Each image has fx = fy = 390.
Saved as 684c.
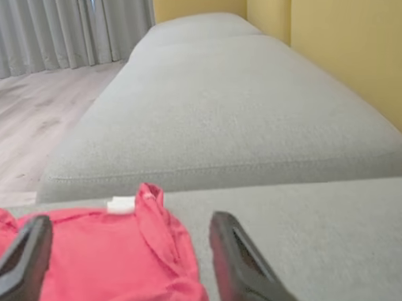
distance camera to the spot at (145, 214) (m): 0.321
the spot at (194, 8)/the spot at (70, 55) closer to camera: spot at (194, 8)
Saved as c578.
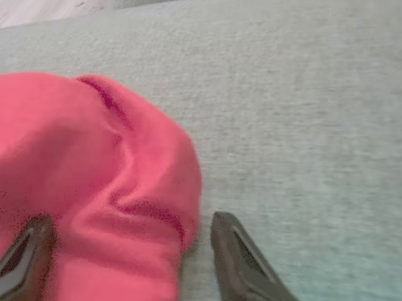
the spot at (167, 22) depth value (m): 0.238
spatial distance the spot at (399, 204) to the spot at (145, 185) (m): 0.069
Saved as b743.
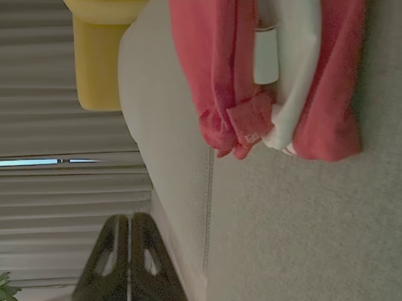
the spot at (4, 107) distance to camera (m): 3.427
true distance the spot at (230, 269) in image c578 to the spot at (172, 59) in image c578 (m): 0.130
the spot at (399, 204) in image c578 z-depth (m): 0.115
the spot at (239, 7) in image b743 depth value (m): 0.189
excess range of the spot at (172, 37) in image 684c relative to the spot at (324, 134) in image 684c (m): 1.158
